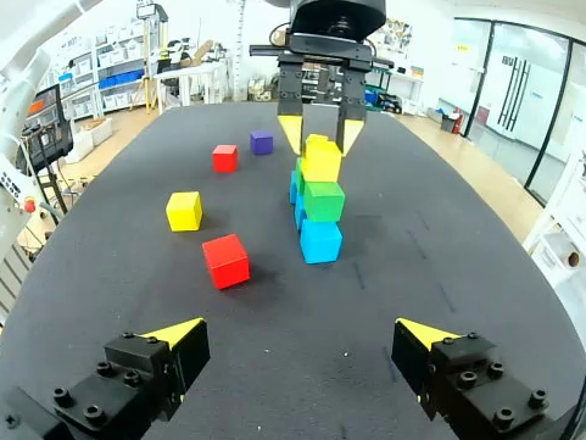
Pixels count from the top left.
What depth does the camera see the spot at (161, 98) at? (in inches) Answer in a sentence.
The distance between the lens and the spot at (161, 98) is 77.2in.
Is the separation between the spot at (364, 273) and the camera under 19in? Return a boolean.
true
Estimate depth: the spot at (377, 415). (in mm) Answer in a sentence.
The depth of the spot at (377, 415) is 128mm.
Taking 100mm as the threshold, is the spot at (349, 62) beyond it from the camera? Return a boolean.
true
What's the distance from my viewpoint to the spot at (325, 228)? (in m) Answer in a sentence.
Along the camera's viewing axis, the spot at (325, 228) is 0.227m out.
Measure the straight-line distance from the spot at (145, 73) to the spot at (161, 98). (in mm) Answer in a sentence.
Taking depth into account, the spot at (145, 73) and the spot at (161, 98) are 1857mm apart.
